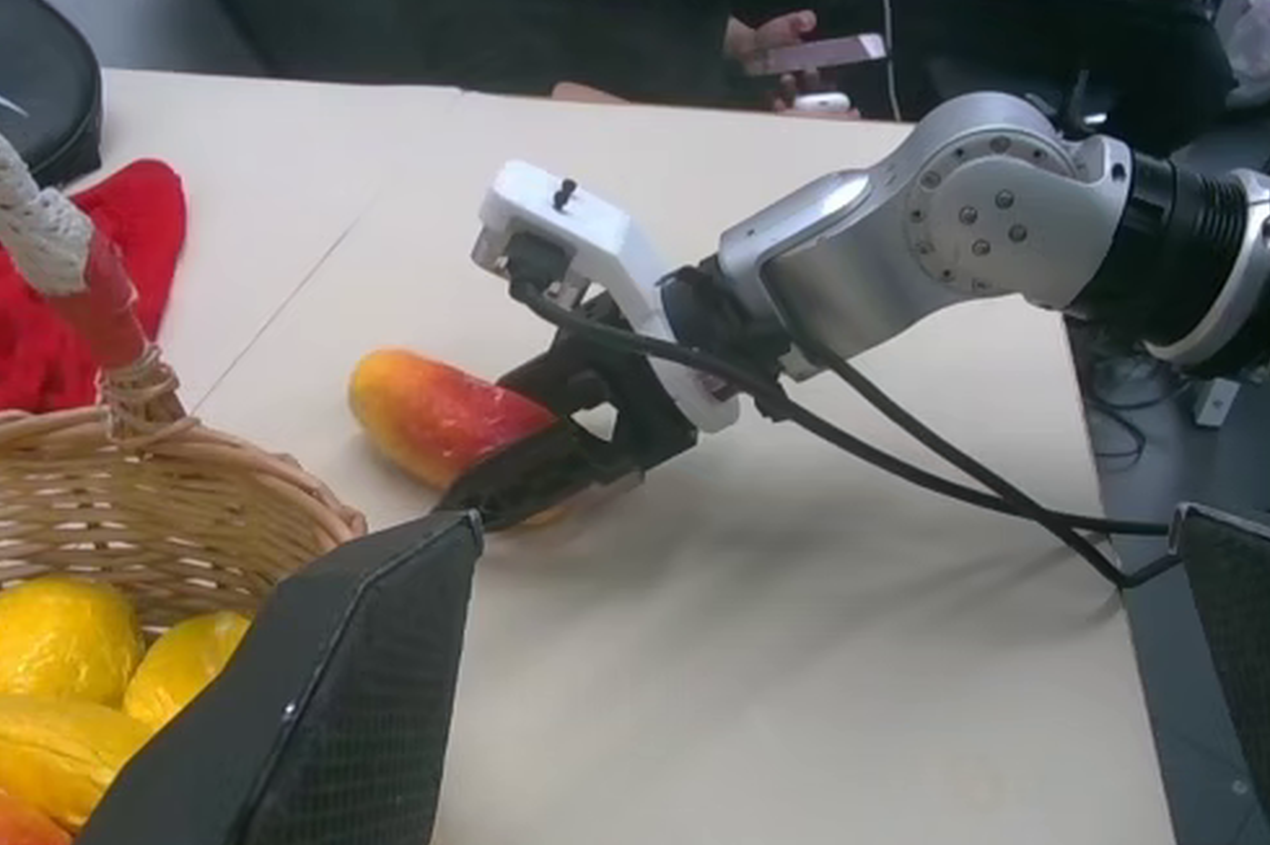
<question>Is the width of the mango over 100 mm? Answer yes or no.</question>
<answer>no</answer>
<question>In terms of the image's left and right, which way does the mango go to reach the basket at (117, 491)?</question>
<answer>left</answer>
